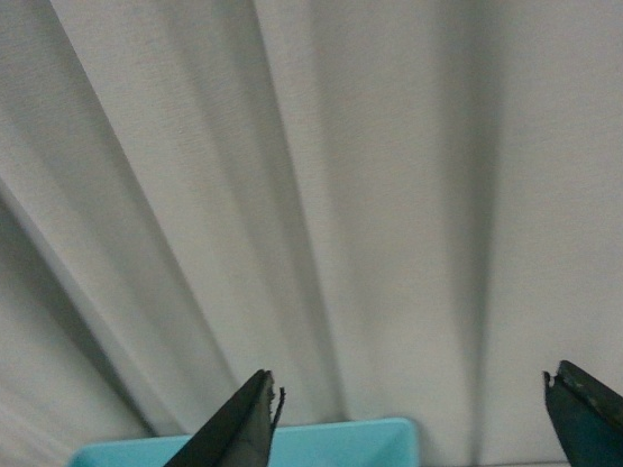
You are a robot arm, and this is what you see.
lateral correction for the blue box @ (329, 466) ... left
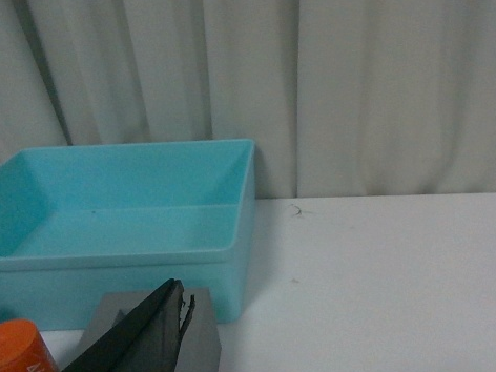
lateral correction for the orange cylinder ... left
